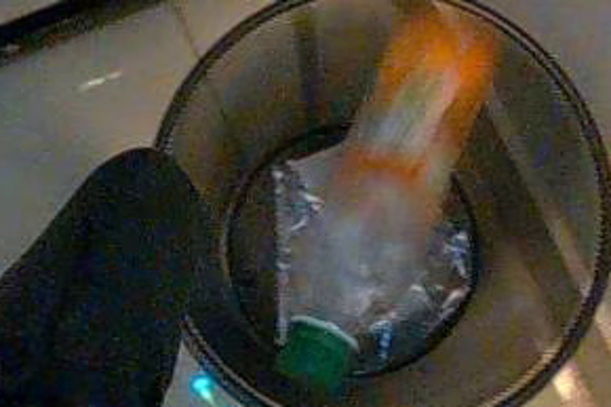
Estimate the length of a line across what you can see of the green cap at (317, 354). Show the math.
Actual size ≈ 4.8 cm
Edges: (284, 342), (350, 366)
Apparent size = √((350 − 284)² + (366 − 342)²) = 70 px
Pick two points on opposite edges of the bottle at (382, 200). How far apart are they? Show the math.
Actual size ≈ 8.3 cm
Edges: (328, 182), (436, 219)
Apparent size = √((436 − 328)² + (219 − 182)²) = 114 px
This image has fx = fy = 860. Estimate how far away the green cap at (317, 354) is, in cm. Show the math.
Depth = focal length × actual size / apparent size = 860 × 4.8 / 70 = 59.0 cm
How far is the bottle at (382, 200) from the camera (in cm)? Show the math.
Depth = focal length × actual size / apparent size = 860 × 8.3 / 114 = 62.6 cm
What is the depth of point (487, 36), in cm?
53.5
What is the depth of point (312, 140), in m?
0.65
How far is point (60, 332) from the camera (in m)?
0.07
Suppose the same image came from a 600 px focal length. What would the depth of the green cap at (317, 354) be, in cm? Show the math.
Depth = focal length × actual size / apparent size = 600 × 4.8 / 70 = 41.1 cm
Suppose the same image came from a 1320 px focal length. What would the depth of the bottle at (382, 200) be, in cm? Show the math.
Depth = focal length × actual size / apparent size = 1320 × 8.3 / 114 = 96.1 cm
